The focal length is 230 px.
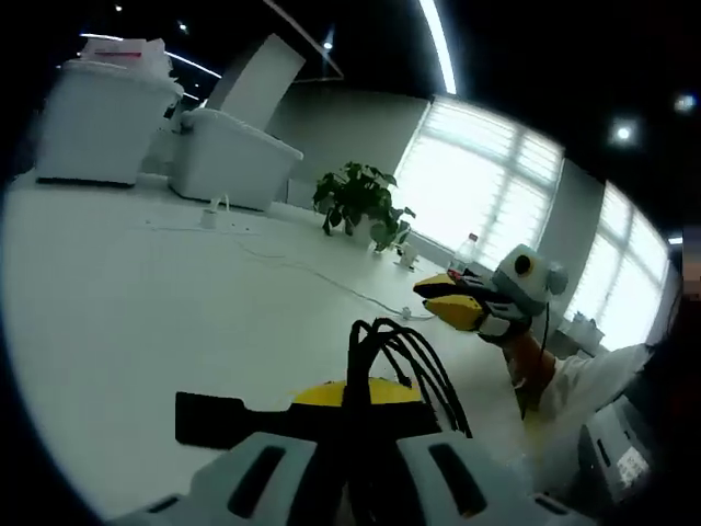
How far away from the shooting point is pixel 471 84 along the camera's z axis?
185.5cm

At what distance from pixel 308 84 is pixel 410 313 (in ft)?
14.524

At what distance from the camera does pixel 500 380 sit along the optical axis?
0.971 ft

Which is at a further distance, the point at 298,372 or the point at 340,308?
the point at 340,308

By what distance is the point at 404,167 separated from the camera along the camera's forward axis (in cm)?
251.1

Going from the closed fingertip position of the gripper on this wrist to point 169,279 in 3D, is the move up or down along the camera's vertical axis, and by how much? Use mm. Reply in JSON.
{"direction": "up", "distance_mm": 36}

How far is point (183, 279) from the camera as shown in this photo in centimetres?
20.4

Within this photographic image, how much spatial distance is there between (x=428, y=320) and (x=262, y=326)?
1.107 ft

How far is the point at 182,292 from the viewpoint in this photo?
7.33 inches

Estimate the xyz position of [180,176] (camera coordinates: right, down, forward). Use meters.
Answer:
(-0.494, -0.248, 0.461)

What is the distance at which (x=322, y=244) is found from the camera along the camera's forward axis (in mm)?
668

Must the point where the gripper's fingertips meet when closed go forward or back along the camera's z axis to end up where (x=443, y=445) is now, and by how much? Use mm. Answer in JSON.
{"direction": "back", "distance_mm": 74}

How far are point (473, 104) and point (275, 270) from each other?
3.063m

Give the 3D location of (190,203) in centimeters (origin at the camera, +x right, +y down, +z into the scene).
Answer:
(-43.0, -16.2, 45.9)

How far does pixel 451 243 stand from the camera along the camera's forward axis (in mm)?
2333

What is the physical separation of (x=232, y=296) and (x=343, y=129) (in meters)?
3.228

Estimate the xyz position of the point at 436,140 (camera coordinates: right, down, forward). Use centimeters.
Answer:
(93.0, -149.1, 233.3)

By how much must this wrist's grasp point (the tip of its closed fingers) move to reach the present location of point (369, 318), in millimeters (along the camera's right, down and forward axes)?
(20, 28, 217)

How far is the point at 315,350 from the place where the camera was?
0.708ft

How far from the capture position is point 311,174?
3.002 meters

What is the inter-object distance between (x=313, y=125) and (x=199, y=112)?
10.414ft

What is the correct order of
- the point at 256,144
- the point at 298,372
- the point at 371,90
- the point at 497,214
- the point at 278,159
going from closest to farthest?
1. the point at 298,372
2. the point at 256,144
3. the point at 278,159
4. the point at 497,214
5. the point at 371,90

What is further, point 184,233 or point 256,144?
point 256,144

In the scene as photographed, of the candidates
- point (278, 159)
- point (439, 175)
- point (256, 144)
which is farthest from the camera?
point (439, 175)

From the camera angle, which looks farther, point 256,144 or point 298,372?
point 256,144

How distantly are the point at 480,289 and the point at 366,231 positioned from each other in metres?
0.709

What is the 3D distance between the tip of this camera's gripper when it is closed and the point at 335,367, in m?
0.093
